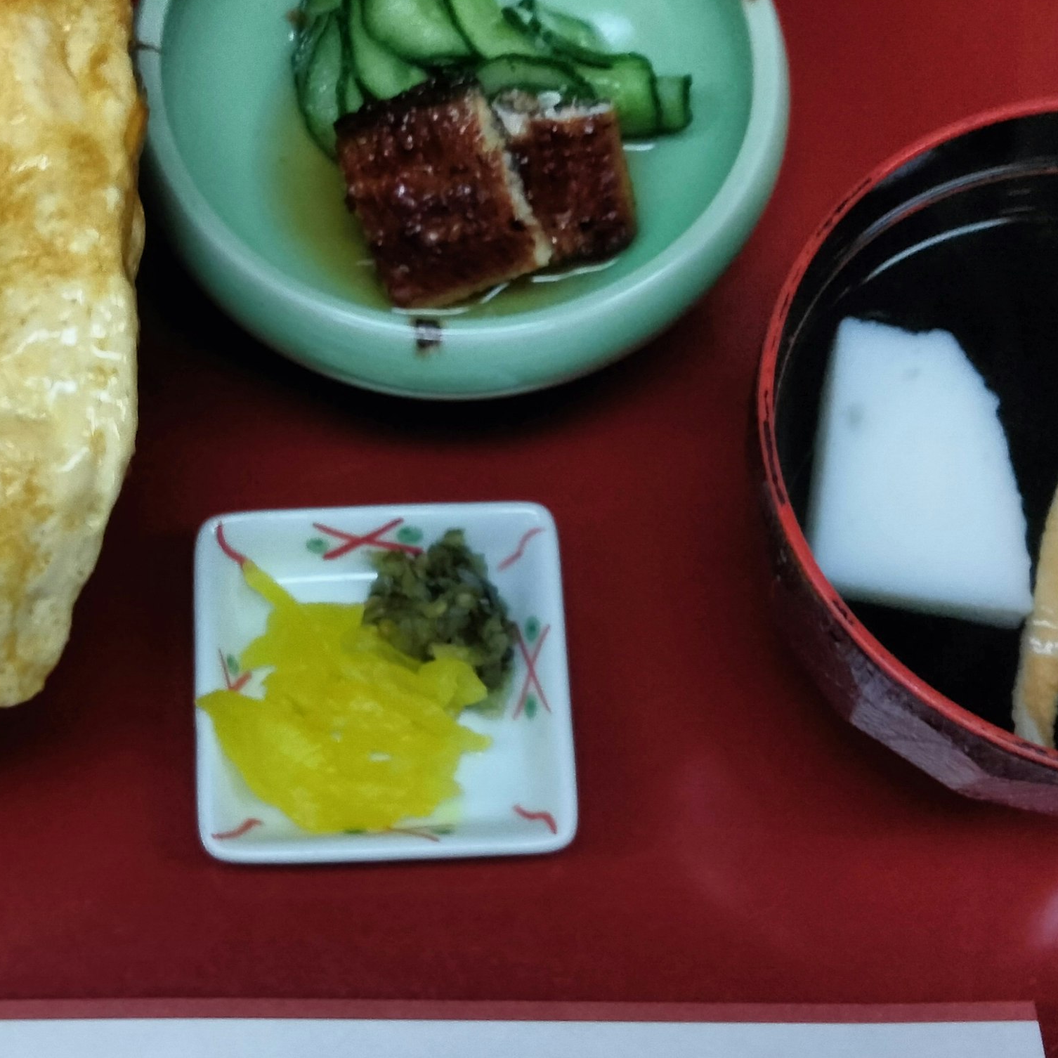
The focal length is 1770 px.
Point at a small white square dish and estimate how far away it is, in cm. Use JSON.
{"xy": [343, 573], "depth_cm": 33.1}
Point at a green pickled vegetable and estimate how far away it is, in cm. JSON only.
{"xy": [445, 611], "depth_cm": 30.9}
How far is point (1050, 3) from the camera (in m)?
0.376
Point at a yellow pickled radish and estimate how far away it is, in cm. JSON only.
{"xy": [343, 719], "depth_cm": 30.8}
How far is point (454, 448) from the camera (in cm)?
34.2
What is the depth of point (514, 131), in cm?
32.6
